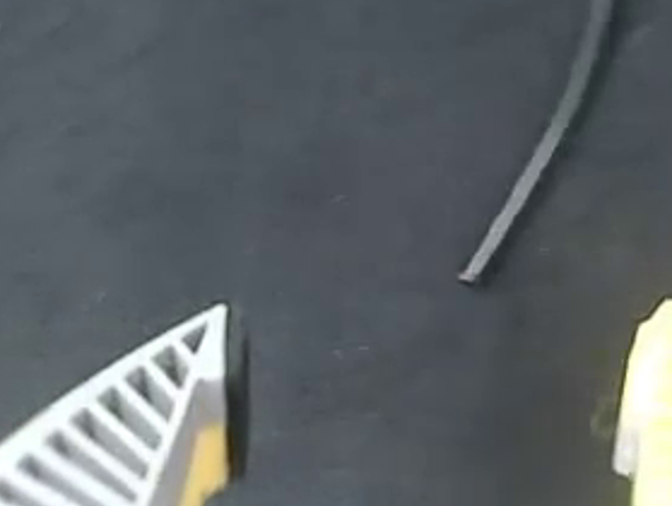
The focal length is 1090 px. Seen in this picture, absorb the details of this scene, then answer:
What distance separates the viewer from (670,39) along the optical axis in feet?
0.64

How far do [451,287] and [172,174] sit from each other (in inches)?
2.13

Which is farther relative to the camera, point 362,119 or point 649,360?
point 362,119

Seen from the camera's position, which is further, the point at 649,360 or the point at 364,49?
the point at 364,49

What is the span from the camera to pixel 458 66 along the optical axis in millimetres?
196

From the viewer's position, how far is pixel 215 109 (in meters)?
0.20

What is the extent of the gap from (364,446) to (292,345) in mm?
21

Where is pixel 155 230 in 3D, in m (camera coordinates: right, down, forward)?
(-0.033, -0.004, 0.196)

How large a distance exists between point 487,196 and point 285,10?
51 mm

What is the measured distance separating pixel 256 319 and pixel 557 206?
0.06 metres

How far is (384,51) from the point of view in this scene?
0.20 metres

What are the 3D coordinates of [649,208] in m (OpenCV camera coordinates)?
(0.053, -0.008, 0.190)

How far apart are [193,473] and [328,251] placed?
87 mm

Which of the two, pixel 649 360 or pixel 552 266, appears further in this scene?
pixel 552 266

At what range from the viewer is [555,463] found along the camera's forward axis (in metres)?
0.18

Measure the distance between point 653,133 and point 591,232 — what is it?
21mm

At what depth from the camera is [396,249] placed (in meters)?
0.19

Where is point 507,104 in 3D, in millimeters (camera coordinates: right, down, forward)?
(30, -26, 194)

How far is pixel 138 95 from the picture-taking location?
20.1 centimetres

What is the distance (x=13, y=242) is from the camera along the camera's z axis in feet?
0.65

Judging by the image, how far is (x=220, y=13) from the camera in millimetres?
202
